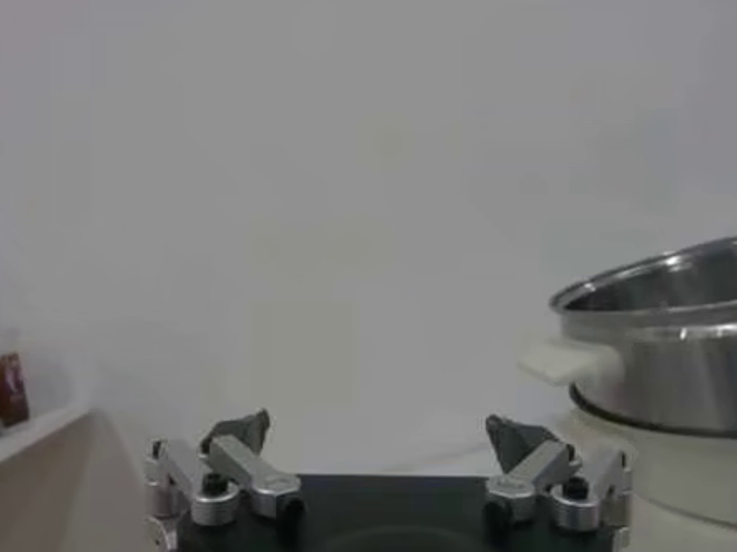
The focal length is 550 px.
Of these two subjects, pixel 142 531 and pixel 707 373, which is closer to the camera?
pixel 707 373

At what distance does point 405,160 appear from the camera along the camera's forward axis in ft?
2.406

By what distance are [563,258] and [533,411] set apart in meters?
0.214

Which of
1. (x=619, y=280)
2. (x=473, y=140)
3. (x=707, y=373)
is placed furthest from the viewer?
(x=473, y=140)

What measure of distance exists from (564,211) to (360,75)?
12.80 inches

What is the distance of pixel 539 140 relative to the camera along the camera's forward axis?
28.61 inches

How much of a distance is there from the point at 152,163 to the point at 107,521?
0.520 meters

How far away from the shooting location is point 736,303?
0.923ft

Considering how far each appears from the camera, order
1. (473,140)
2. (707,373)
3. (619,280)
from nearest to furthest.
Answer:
(707,373) < (619,280) < (473,140)

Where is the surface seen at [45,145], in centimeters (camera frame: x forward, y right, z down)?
(74.4, -44.4, -17.9)

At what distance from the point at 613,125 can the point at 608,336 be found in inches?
18.66

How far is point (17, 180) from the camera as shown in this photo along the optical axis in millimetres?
748

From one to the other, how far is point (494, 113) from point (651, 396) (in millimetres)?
489

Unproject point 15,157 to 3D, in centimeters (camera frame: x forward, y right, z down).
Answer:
(74.6, -48.8, -16.4)

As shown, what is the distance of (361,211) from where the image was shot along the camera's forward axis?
0.740m

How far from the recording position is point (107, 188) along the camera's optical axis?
0.746 meters

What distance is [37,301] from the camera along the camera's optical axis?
760 millimetres

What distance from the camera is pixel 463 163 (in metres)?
0.732

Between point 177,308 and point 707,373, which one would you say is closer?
point 707,373

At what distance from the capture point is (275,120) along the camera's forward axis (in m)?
0.733

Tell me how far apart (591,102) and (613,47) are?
74 millimetres

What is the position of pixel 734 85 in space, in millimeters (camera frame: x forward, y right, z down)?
(713, 471, -245)

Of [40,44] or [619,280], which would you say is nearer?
[619,280]
